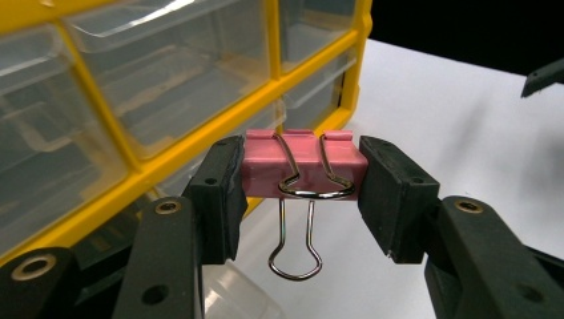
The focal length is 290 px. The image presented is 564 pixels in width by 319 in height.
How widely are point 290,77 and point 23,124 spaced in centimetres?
17.0

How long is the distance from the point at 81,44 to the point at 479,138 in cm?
39.8

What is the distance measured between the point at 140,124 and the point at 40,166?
46 mm

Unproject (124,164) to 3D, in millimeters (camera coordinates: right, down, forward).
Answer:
(-85, 2, 154)

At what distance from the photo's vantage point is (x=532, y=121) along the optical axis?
1.217ft

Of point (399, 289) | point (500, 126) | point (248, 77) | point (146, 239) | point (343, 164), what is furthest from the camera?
point (500, 126)

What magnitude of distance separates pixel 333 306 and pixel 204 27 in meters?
0.213

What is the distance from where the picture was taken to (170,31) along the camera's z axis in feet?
0.466

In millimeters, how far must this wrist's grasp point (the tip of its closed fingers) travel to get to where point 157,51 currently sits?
95

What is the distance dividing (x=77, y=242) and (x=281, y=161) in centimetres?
13.2

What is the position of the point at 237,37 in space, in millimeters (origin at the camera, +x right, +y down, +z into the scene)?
(-28, -75, 178)

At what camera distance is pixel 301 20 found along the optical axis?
0.711 ft

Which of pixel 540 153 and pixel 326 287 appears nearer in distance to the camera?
pixel 326 287

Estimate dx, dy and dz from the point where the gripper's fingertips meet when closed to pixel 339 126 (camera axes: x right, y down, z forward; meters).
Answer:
(0.060, -0.041, 0.236)

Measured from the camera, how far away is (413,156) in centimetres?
33.1

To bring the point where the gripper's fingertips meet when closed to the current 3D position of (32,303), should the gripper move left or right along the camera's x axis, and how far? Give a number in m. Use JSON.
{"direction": "left", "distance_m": 0.052}

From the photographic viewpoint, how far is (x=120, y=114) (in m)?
0.141

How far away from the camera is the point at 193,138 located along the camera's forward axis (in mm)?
182

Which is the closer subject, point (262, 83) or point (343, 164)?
point (343, 164)

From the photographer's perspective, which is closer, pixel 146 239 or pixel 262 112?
pixel 146 239

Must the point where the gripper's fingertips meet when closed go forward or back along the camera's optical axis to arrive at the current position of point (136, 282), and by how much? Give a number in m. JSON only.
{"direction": "back", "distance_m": 0.062}

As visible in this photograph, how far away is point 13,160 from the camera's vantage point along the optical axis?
0.378 feet

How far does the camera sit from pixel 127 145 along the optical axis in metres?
0.149

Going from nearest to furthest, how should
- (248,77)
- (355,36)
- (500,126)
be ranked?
1. (248,77)
2. (355,36)
3. (500,126)

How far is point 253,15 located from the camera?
17.9 cm

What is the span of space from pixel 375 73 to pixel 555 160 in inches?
9.87

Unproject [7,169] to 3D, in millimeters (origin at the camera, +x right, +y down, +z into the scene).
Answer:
(-110, 4, 115)
